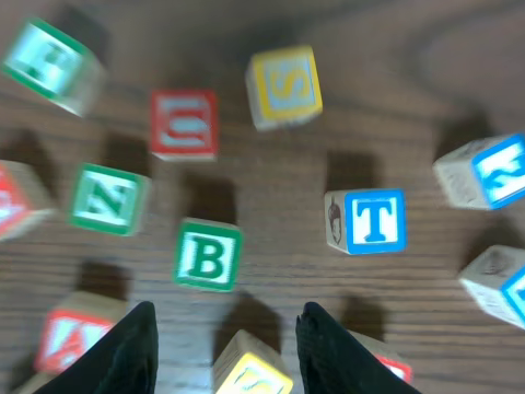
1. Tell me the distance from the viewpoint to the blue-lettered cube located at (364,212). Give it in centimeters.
17.4 centimeters
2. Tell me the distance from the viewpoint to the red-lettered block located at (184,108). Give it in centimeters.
16.7 centimeters
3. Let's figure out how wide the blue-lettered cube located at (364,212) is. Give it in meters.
0.039 meters
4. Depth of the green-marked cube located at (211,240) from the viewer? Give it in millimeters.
169 millimeters
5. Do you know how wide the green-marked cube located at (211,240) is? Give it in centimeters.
3.0 centimeters
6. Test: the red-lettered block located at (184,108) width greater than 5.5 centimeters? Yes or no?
no
